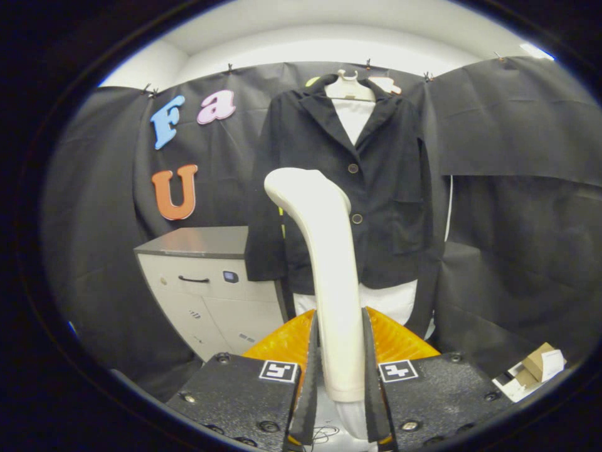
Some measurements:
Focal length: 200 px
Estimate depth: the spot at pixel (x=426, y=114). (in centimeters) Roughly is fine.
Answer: 81 centimeters
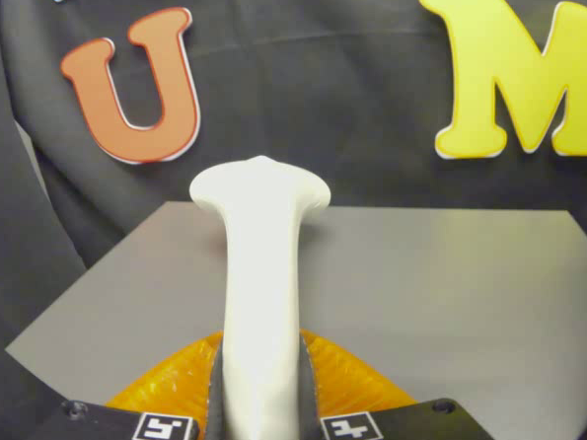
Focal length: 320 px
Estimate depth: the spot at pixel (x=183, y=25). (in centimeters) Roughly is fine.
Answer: 38 centimeters
